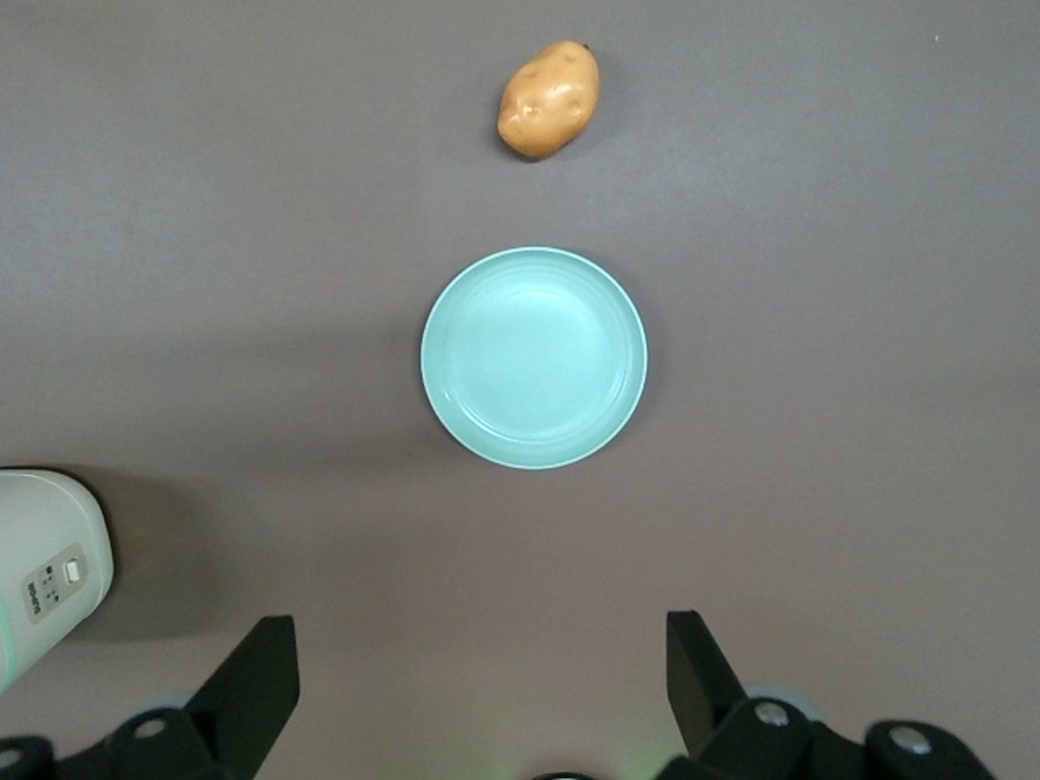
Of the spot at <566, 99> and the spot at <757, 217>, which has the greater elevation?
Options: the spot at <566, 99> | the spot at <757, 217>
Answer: the spot at <566, 99>
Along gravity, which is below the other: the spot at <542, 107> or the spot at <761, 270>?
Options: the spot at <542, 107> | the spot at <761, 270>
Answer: the spot at <761, 270>
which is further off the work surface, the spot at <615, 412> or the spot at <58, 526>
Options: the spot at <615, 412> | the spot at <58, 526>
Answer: the spot at <58, 526>
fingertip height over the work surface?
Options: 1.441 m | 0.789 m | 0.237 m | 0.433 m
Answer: 0.433 m
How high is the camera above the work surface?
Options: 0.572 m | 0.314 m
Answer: 0.572 m
